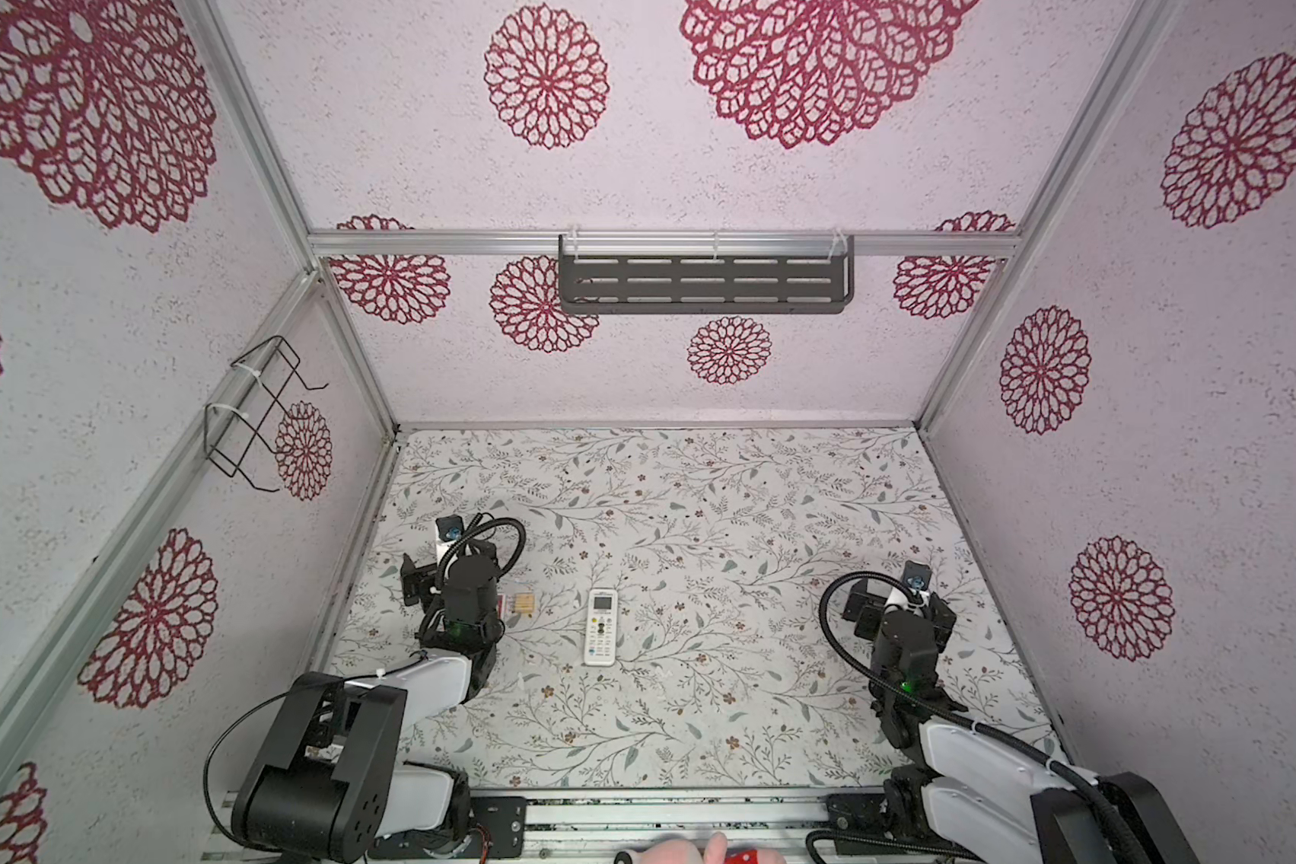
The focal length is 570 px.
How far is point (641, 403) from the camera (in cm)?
125.4
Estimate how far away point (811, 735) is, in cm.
83.2
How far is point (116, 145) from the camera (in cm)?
61.3
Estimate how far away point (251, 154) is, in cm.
81.8
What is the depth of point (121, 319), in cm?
62.1
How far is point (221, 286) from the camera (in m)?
0.77
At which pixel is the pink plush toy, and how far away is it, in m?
(669, 862), 0.668 m
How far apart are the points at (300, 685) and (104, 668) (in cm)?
31.7
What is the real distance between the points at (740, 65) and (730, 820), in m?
1.02
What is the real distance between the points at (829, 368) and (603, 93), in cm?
66.7
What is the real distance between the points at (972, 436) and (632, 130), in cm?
86.5
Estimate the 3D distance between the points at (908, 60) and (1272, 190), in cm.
43.6
